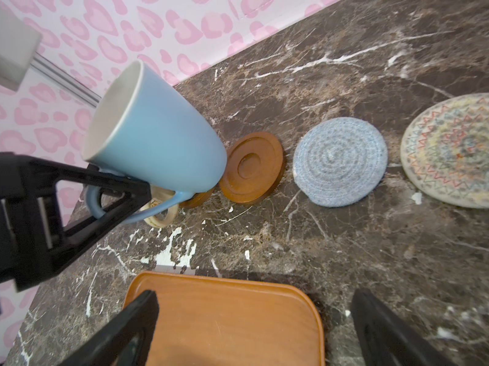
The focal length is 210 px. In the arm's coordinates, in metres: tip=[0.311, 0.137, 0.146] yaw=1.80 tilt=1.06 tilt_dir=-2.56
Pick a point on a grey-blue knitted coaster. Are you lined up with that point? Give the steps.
Grey-blue knitted coaster: at (341, 151)
Going straight down, the gripper lands at: (325, 300)
Gap right in the picture ≈ 0.045 m
Gap up in the picture ≈ 0.143 m
Picture right, in the arm's axes = (cos(yaw), sin(yaw)) = (cos(1.80), sin(1.80)) = (-0.227, 0.974)
Picture up, in the arm's axes = (-sin(yaw), cos(yaw)) = (-0.974, -0.227)
Move = gap right · picture right + gap up · picture up = 0.045 · (-0.227, 0.974) + 0.143 · (-0.974, -0.227) = (-0.149, 0.011) m
Goal = tip + move = (0.311, 0.137) + (-0.149, 0.011) = (0.162, 0.148) m
Distance to move = √((-0.149)² + 0.011²) = 0.149 m
Lined up (within 0.02 m)? 0.149 ≥ 0.02, so no
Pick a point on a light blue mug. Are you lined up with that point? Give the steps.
Light blue mug: at (152, 140)
Going straight down, the gripper lands at: (325, 300)
Gap right in the picture ≈ -0.065 m
Gap up in the picture ≈ 0.094 m
Picture right, in the arm's axes = (cos(yaw), sin(yaw)) = (cos(1.80), sin(1.80)) = (-0.227, 0.974)
Picture up, in the arm's axes = (-sin(yaw), cos(yaw)) = (-0.974, -0.227)
Move = gap right · picture right + gap up · picture up = -0.065 · (-0.227, 0.974) + 0.094 · (-0.974, -0.227) = (-0.077, -0.085) m
Goal = tip + move = (0.311, 0.137) + (-0.077, -0.085) = (0.234, 0.052) m
Distance to move = √((-0.077)² + (-0.085)²) = 0.115 m
Lined up (within 0.02 m)? 0.115 ≥ 0.02, so no
